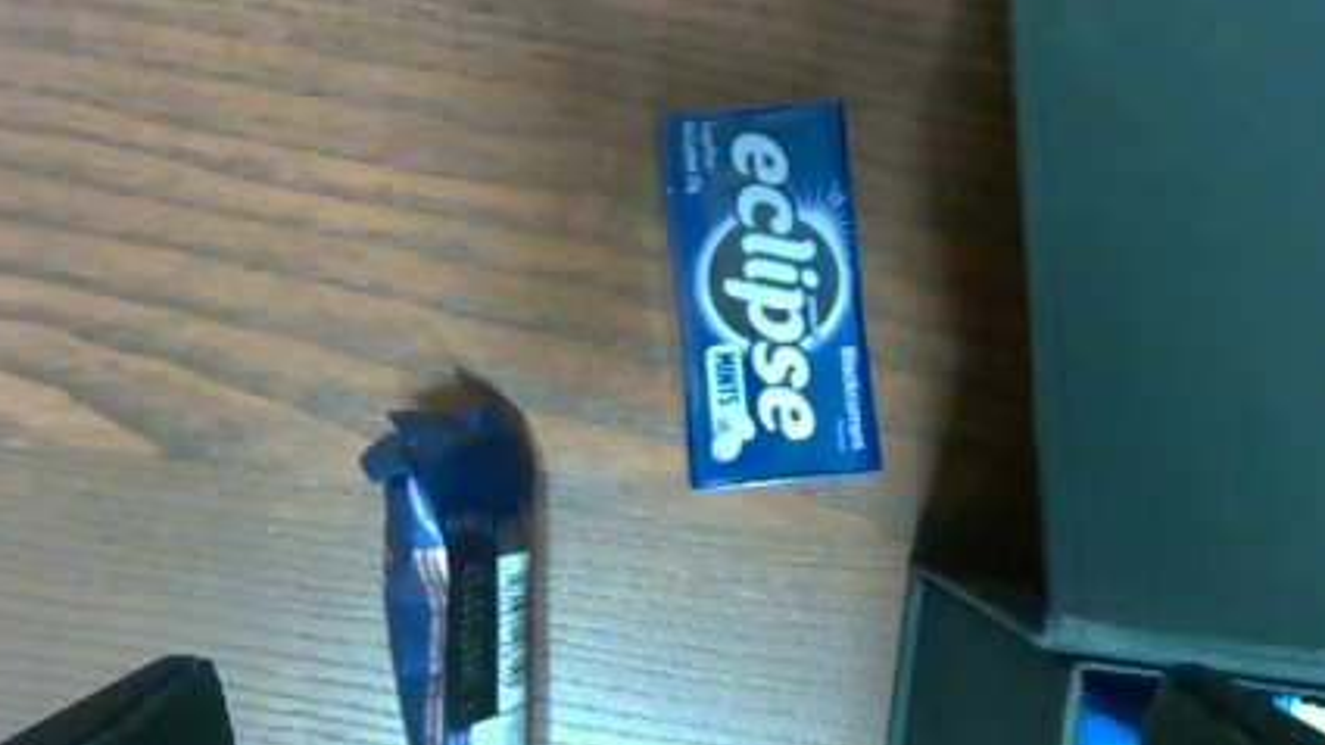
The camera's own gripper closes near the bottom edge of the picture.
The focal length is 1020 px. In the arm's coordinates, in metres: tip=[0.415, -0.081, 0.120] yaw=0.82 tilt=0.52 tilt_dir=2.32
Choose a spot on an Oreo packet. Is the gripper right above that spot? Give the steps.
Oreo packet: pixel (450, 466)
Going straight down, the gripper lands at: (649, 551)
Offset right in the image ≈ -0.040 m
Offset up in the image ≈ 0.020 m
Image right, in the arm's axes = (cos(yaw), sin(yaw)) = (cos(0.82), sin(0.82)) = (0.682, 0.731)
Image up, in the arm's axes = (-sin(yaw), cos(yaw)) = (-0.731, 0.682)
Move = offset right * image right + offset up * image up = -0.040 * (0.682, 0.731) + 0.020 * (-0.731, 0.682) = (-0.042, -0.016) m
New position = tip + move = (0.415, -0.081) + (-0.042, -0.016) = (0.373, -0.097) m
Length of the move = sqrt((-0.042)^2 + (-0.016)^2) = 0.045 m
Lined up (within 0.02 m)? 0.045 >= 0.02, so no
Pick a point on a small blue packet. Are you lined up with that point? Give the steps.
Small blue packet: pixel (752, 160)
Going straight down, the gripper lands at: (649, 551)
Offset right in the image ≈ 0.019 m
Offset up in the image ≈ 0.081 m
Image right, in the arm's axes = (cos(yaw), sin(yaw)) = (cos(0.82), sin(0.82)) = (0.682, 0.731)
Image up, in the arm's axes = (-sin(yaw), cos(yaw)) = (-0.731, 0.682)
Move = offset right * image right + offset up * image up = 0.019 * (0.682, 0.731) + 0.081 * (-0.731, 0.682) = (-0.046, 0.069) m
New position = tip + move = (0.415, -0.081) + (-0.046, 0.069) = (0.369, -0.012) m
Length of the move = sqrt((-0.046)^2 + 0.069^2) = 0.083 m
Lined up (within 0.02 m)? 0.083 >= 0.02, so no
